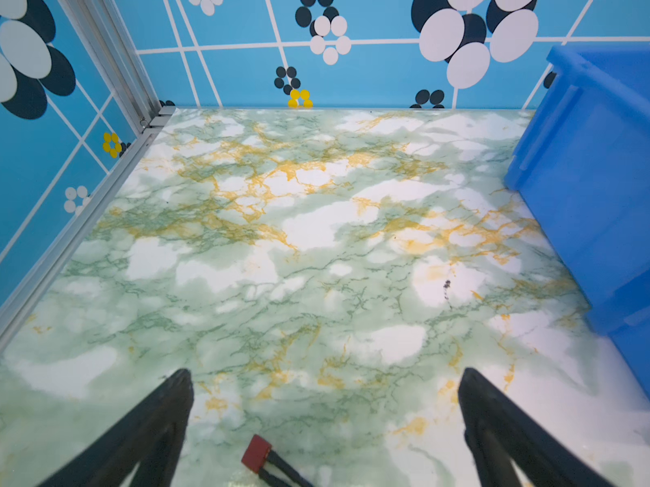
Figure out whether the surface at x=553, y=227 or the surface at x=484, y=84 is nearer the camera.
surface at x=553, y=227
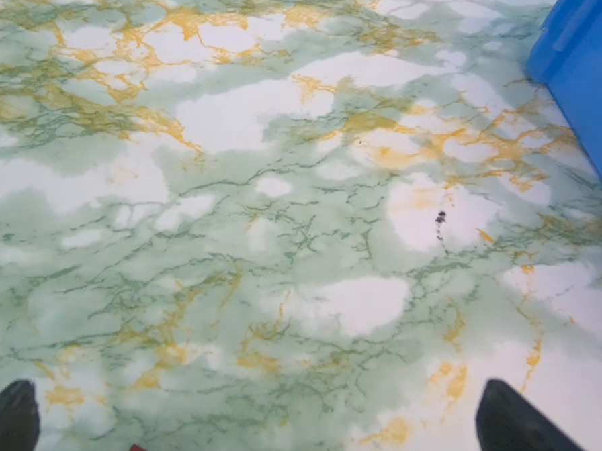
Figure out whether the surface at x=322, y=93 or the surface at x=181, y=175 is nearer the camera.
surface at x=181, y=175
